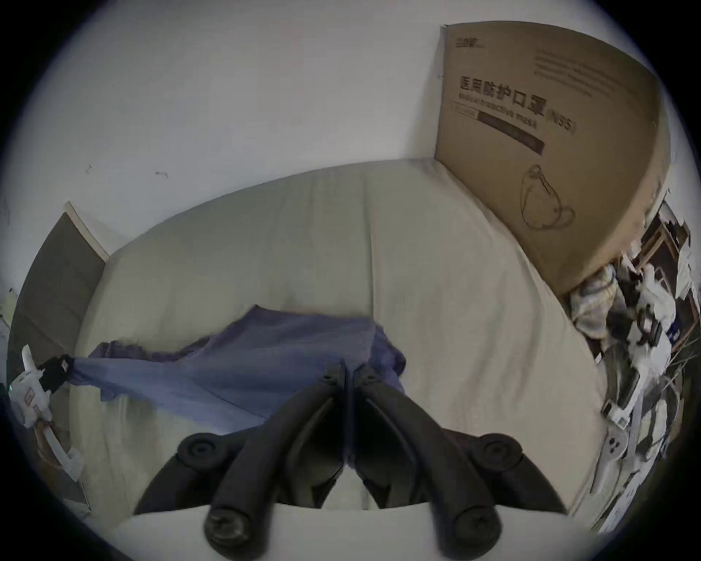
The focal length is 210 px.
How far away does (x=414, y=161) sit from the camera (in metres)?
0.581

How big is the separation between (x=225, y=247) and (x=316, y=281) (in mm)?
244

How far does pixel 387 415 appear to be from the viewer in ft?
0.215

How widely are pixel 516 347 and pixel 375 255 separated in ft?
0.885

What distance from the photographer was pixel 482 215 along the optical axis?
400 millimetres

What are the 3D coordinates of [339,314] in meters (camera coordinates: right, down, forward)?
(-0.015, 0.047, 0.288)

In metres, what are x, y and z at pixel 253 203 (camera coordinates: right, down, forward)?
(-0.259, -0.205, 0.491)

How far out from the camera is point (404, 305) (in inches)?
11.33

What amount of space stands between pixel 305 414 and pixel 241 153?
67.4 centimetres

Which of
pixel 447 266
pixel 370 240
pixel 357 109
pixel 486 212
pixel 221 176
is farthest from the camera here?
pixel 221 176

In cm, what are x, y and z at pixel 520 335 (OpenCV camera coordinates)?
(25.7, 8.3, 23.8)

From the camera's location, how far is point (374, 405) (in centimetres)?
7.3

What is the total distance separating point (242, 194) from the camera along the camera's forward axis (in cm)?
53.5

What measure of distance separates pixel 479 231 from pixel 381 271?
0.236 meters

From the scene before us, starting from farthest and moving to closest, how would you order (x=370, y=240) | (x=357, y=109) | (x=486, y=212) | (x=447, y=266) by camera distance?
(x=357, y=109)
(x=486, y=212)
(x=370, y=240)
(x=447, y=266)

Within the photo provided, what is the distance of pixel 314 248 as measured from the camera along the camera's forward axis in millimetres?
368

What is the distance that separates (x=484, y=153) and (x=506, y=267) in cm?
30.7

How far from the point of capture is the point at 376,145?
1.839ft

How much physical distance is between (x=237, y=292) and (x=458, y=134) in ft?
2.244

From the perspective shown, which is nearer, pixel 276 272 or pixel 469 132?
pixel 276 272

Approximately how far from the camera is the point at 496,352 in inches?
9.08

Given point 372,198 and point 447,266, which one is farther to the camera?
point 372,198
